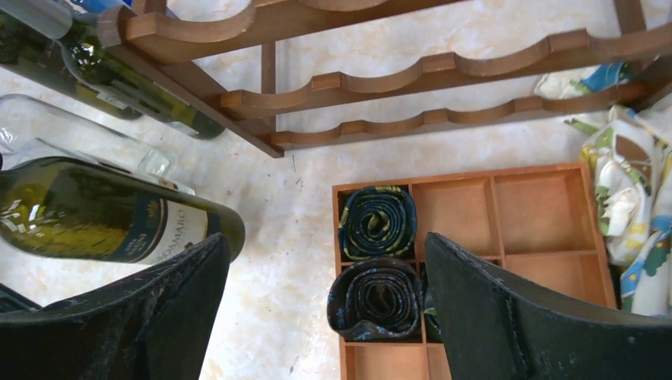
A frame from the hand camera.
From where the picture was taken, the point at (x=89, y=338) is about 6 centimetres away.
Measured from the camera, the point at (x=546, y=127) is 39 centimetres away.
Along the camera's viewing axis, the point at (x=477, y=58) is 43 centimetres out.
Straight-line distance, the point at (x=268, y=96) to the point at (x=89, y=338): 30 centimetres.
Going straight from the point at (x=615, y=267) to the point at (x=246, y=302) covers 41 centimetres.
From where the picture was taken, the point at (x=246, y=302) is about 45 centimetres away.
